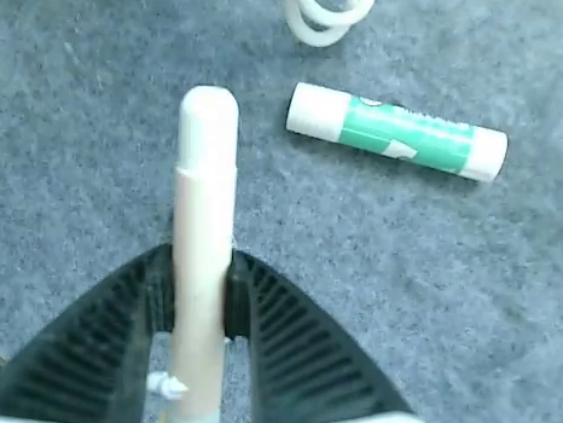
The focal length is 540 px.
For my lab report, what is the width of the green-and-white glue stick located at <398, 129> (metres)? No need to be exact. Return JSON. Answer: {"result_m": 0.02}
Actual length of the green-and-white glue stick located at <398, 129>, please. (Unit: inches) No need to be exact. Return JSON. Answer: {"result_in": 3}
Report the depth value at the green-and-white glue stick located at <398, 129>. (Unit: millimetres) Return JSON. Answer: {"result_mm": 210}
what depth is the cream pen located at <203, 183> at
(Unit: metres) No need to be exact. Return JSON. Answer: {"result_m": 0.11}
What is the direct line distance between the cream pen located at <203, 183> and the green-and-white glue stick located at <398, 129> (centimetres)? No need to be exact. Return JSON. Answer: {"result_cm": 13}
